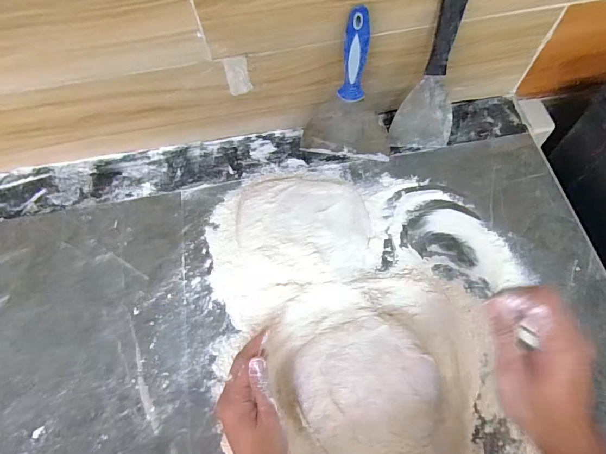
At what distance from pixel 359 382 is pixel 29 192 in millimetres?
616

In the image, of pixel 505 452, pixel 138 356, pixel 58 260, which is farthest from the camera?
pixel 58 260

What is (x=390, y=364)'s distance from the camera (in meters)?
0.46

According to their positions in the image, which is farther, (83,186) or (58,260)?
(83,186)

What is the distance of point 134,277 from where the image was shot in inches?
22.50

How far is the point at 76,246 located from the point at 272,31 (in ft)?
1.42

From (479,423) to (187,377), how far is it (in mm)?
376

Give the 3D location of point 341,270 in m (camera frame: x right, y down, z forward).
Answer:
(0.054, 0.060, 0.531)

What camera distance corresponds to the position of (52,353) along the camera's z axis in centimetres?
51.9

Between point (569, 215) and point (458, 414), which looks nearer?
point (458, 414)

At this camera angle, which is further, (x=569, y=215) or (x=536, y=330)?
(x=569, y=215)

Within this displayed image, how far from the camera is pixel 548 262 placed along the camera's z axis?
0.56 meters

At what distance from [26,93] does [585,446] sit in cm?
75.0

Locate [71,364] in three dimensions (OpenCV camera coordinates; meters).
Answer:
(-0.310, 0.185, 0.516)

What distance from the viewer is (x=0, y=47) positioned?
477mm

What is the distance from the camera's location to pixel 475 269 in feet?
1.84

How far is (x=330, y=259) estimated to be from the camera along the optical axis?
52.9 centimetres

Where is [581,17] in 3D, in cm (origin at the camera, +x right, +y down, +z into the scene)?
(44.9, -33.9, 62.1)

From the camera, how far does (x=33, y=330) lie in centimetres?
52.9

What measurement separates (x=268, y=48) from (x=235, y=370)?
0.42 meters

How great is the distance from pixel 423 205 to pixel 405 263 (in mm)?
104

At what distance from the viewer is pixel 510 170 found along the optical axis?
2.025ft

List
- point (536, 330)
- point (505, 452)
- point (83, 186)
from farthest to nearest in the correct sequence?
point (83, 186)
point (505, 452)
point (536, 330)
